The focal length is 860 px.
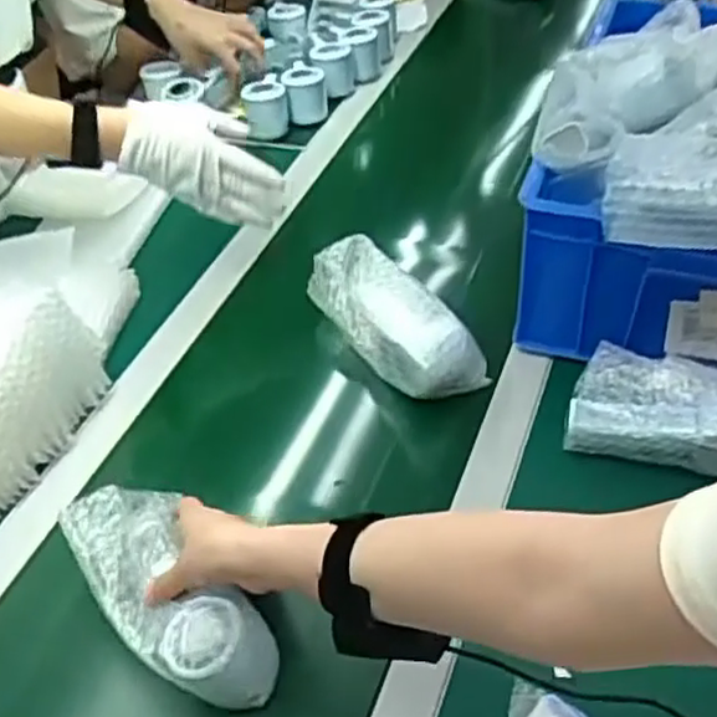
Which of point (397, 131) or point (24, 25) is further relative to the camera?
point (397, 131)

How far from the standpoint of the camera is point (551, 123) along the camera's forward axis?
73.3 centimetres

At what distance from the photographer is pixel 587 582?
1.204ft

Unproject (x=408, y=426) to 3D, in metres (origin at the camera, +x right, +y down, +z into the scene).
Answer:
(0.046, 0.064, 0.800)

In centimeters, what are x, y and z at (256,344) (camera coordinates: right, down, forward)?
(-12.7, -1.6, 108.7)

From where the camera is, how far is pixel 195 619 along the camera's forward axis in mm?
557

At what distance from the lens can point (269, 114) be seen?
3.728 ft

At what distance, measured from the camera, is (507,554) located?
1.318 feet

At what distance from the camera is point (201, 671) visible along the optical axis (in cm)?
54.0

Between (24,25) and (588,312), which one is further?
(24,25)

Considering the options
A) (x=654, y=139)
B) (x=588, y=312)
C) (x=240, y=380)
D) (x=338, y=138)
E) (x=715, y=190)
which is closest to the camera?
(x=715, y=190)

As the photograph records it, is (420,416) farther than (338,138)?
No

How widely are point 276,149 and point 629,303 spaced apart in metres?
0.591

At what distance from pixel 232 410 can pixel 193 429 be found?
0.174 ft

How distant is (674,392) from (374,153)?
0.808m

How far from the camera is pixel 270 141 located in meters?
1.161

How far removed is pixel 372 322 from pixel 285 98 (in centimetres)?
46.4

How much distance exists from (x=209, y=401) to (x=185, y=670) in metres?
0.530

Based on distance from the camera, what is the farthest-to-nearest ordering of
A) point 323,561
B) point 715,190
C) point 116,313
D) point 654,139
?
1. point 116,313
2. point 654,139
3. point 715,190
4. point 323,561

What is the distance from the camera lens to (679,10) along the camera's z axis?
2.543 ft

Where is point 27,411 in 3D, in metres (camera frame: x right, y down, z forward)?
(-0.275, 0.045, 0.722)

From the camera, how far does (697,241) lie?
2.116ft

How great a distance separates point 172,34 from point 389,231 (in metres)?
0.573
